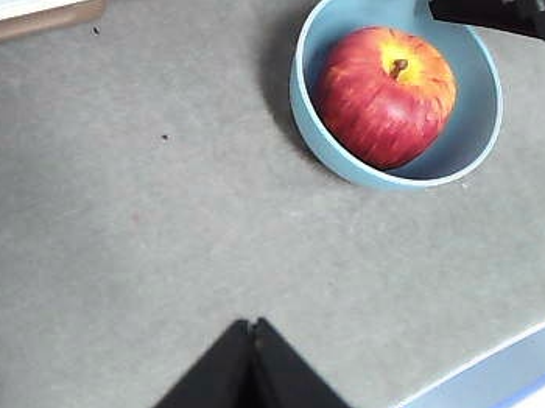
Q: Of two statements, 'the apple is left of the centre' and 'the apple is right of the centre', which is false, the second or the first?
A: The first.
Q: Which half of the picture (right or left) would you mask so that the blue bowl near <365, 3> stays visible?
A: Left.
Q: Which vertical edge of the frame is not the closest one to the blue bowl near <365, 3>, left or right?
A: Left.
